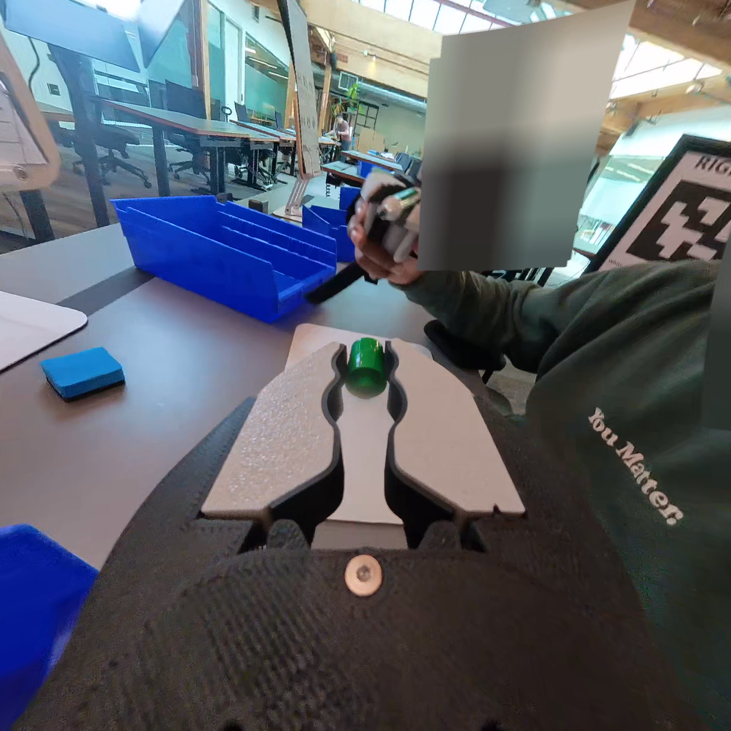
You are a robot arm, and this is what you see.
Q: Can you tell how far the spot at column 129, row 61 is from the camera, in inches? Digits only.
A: 22.8
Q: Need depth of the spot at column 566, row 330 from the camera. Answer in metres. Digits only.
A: 0.400
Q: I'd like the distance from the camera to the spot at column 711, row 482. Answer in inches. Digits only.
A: 9.0
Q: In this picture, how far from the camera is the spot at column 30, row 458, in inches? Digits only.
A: 9.6
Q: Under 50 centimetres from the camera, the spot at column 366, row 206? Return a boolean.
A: True
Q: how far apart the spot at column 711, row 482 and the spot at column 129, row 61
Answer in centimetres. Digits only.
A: 102.5
